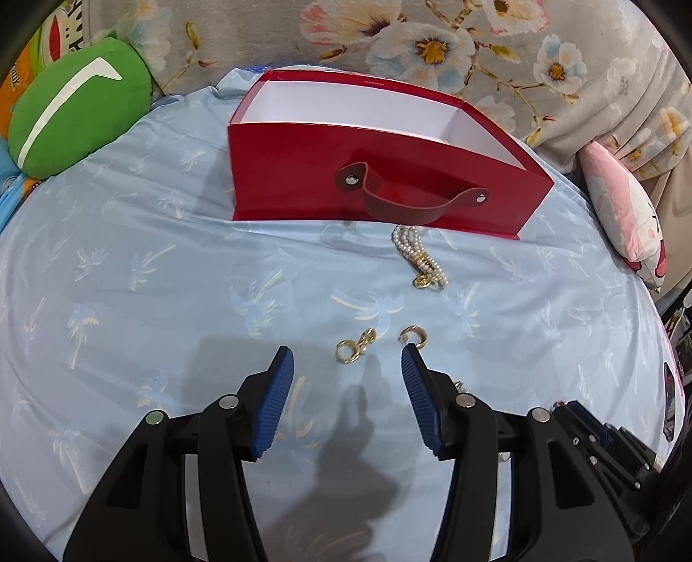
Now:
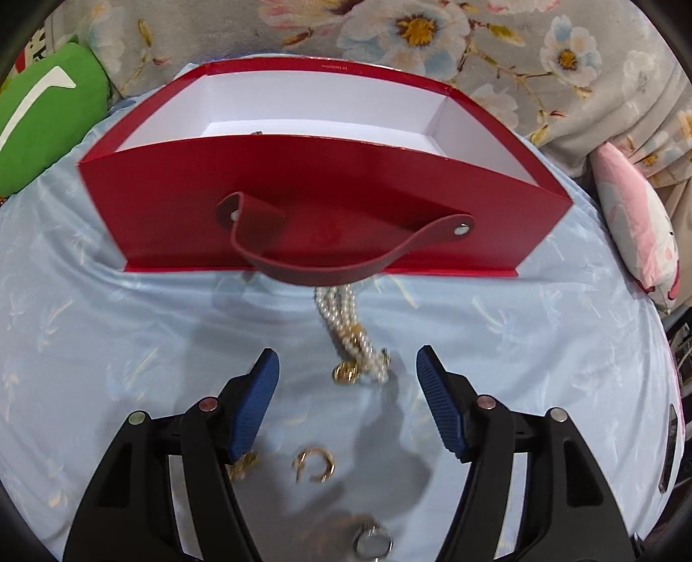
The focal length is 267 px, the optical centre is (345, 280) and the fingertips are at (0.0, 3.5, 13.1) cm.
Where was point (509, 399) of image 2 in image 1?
[522, 312]
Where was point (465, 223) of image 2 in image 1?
[483, 194]
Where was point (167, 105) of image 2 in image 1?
[255, 98]
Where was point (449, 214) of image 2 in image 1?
[472, 187]
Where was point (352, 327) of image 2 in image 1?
[422, 254]
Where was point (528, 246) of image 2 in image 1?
[524, 217]
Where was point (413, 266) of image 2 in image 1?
[450, 224]
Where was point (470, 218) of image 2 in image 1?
[486, 191]
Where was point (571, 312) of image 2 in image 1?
[562, 268]
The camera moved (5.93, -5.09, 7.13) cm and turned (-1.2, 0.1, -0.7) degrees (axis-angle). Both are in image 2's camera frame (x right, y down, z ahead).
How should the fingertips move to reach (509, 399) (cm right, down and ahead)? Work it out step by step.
In image 1: (522, 312)
Lens distortion: too large to triangulate
Estimated depth ≈ 13.8 cm
Right of the camera ≈ 10.7 cm
Down from the camera ≈ 7.7 cm
From the fingertips = (right, down, depth) − fingertips = (10.7, 7.7, 13.8) − (0.0, 3.5, 13.1) = (10.7, 4.2, 0.7) cm
Between the fingers? no
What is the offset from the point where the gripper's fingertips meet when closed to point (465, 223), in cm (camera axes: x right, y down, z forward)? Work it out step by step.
In image 1: (483, 194)
Lens distortion: too large to triangulate
Estimated depth ≈ 14.8 cm
Right of the camera ≈ 7.2 cm
Down from the camera ≈ -3.5 cm
From the fingertips = (right, down, depth) − fingertips = (7.2, -3.5, 14.8) − (0.0, 3.5, 13.1) = (7.2, -7.0, 1.7) cm
Between the fingers? no
